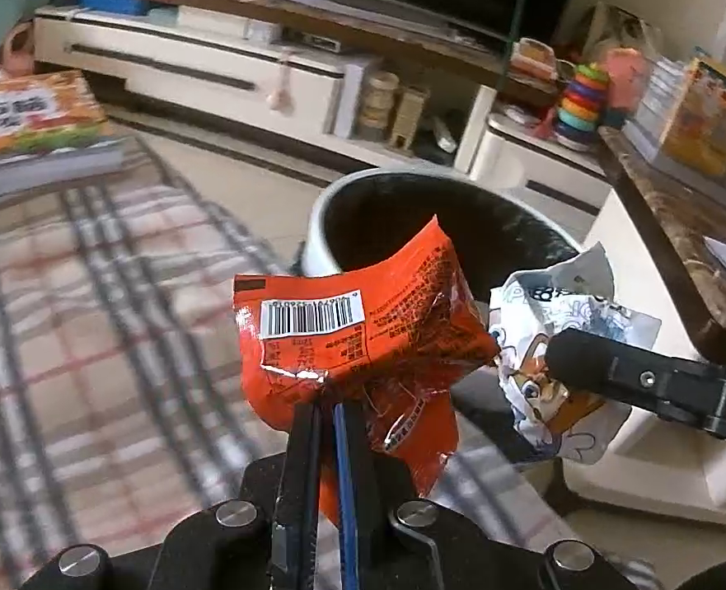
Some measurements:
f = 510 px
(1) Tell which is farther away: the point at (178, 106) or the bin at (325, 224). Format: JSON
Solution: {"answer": "point at (178, 106)"}
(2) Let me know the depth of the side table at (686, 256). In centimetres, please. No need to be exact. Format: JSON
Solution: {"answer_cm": 59}
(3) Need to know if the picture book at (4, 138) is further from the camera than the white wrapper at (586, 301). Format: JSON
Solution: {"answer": true}
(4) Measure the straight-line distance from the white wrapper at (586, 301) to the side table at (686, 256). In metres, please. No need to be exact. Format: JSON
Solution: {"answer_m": 0.54}
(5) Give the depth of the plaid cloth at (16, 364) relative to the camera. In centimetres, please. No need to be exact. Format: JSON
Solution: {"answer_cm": 18}
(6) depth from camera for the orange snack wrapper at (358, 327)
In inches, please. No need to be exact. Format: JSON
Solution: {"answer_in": 5}
